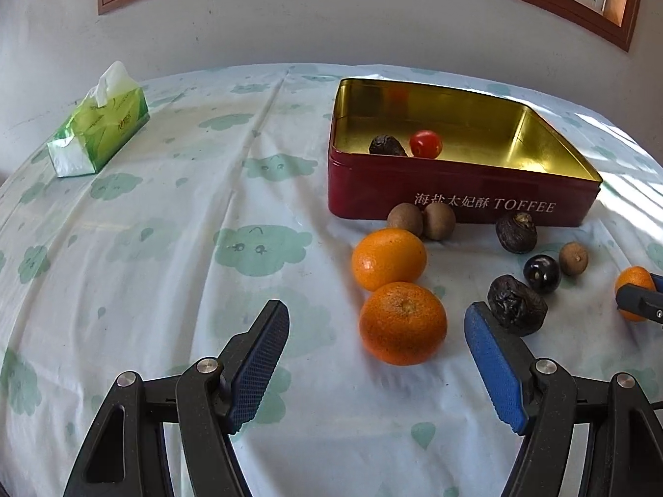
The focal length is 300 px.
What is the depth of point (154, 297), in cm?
14.5
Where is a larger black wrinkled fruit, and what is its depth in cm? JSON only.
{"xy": [519, 309], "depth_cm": 13.9}
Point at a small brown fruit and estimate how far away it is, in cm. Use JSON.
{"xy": [405, 217], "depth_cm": 19.1}
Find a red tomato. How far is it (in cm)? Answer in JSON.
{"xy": [424, 143], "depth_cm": 26.4}
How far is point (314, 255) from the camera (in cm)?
18.5
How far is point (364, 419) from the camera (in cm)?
11.7
